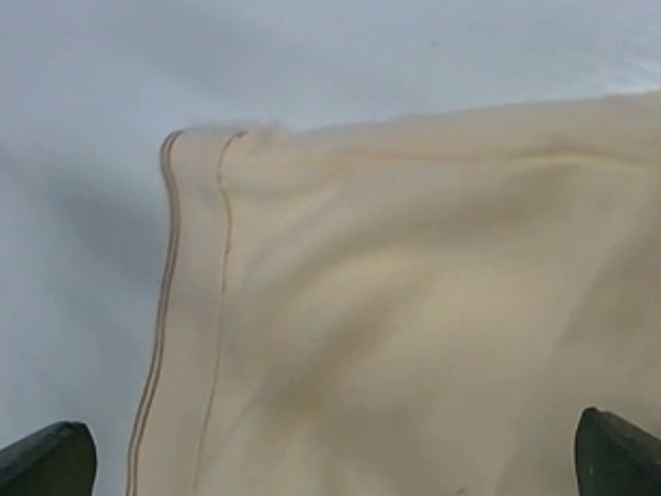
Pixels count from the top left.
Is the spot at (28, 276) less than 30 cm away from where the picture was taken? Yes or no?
No.

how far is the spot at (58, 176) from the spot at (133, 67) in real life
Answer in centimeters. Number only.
6.5

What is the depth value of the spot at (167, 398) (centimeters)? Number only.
27.6

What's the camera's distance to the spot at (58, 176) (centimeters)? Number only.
35.2

